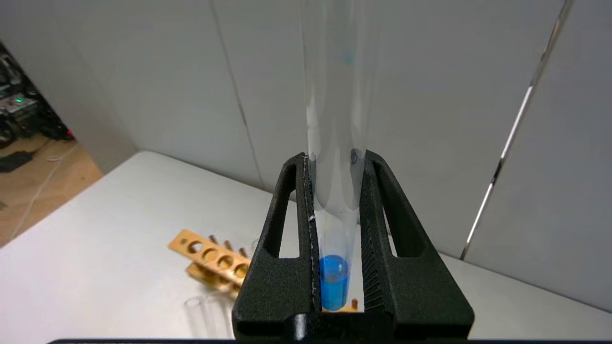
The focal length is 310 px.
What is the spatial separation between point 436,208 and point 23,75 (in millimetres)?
3139

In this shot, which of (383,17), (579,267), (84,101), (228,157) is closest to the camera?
(383,17)

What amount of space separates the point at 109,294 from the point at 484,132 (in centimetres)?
59.8

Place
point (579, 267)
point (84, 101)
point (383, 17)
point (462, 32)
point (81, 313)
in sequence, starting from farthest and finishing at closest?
point (84, 101)
point (81, 313)
point (579, 267)
point (383, 17)
point (462, 32)

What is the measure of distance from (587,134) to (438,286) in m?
0.325

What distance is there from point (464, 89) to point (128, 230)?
0.623 metres

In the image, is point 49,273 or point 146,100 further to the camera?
point 146,100

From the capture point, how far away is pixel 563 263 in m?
0.403

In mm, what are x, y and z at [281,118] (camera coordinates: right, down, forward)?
(-44, -92, 502)

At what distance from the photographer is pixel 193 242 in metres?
0.460

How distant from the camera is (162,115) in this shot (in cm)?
67.6

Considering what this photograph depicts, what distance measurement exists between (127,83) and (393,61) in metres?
0.578

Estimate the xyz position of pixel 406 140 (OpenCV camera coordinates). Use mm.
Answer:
(127, -46, 405)

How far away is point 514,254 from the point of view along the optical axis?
0.435 metres

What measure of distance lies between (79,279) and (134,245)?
9.6 cm

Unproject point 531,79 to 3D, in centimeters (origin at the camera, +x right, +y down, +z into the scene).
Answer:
(20.9, -9.0, 29.0)

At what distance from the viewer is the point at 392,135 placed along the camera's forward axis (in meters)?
0.411

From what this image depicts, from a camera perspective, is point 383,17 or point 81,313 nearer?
point 383,17

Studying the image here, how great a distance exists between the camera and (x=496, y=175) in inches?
14.59

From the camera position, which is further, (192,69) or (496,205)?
(192,69)

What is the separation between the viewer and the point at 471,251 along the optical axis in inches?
18.60

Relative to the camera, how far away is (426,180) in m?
0.430

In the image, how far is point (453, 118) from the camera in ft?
1.159
